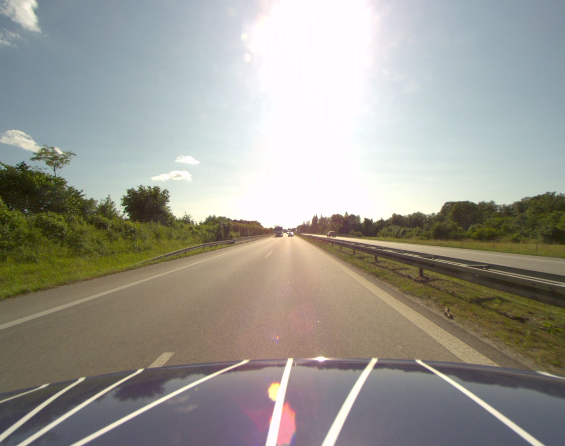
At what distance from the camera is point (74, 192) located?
56.2 ft

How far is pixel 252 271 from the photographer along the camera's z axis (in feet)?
35.0

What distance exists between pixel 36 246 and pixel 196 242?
58.9ft

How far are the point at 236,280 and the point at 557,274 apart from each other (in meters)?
11.6

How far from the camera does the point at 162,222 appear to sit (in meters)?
29.6

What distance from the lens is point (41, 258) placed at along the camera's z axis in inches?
471

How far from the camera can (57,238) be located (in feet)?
45.0

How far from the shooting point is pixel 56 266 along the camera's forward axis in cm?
1196

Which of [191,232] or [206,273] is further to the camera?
[191,232]

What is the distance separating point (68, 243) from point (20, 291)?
755 centimetres

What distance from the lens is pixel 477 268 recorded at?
10.0 m

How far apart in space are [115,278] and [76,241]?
6002 millimetres

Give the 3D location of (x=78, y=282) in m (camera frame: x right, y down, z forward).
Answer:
(-7.57, 2.22, 9.41)

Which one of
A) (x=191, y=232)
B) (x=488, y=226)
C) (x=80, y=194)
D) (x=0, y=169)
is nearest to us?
(x=0, y=169)

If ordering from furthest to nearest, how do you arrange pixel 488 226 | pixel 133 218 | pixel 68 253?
pixel 488 226 > pixel 133 218 > pixel 68 253

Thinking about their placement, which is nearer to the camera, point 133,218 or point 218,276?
point 218,276

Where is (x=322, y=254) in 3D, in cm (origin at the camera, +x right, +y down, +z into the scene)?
(269, 215, 1655)

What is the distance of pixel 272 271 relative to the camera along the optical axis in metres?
10.4

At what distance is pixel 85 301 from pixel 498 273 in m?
13.6

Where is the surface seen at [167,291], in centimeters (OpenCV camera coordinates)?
(-346, 207, 754)

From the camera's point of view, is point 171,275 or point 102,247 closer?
point 171,275

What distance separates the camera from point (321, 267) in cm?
1091

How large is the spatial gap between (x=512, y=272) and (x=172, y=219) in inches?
1262
